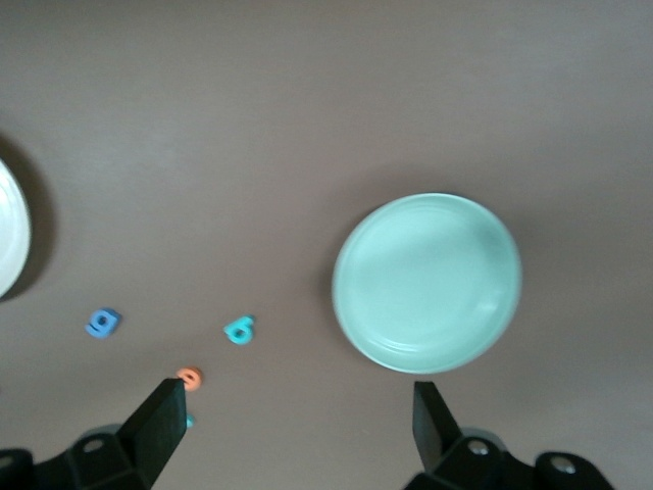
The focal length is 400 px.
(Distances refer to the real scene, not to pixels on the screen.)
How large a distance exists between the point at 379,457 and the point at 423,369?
140 millimetres

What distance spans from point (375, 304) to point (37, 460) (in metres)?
0.439

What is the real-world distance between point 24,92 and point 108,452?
0.415m

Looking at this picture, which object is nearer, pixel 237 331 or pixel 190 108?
pixel 190 108

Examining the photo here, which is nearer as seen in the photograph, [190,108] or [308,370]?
[190,108]

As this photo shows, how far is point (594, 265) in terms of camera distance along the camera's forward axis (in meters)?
0.445

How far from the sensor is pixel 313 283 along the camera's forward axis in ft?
1.421

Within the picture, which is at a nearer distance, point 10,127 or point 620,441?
point 10,127

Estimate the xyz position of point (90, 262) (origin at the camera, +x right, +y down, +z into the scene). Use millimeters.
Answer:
(-253, 17, 416)

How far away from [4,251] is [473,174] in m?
0.489

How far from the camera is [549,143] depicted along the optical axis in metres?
0.414

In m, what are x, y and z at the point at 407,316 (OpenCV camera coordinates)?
(0.088, 0.079, 0.442)

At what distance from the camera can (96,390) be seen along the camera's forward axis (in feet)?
1.467

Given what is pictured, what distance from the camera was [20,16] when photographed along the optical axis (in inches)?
14.35

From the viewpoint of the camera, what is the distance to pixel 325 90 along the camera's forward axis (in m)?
0.391

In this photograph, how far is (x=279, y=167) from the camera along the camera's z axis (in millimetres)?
405

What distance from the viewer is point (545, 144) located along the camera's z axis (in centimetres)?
41.4

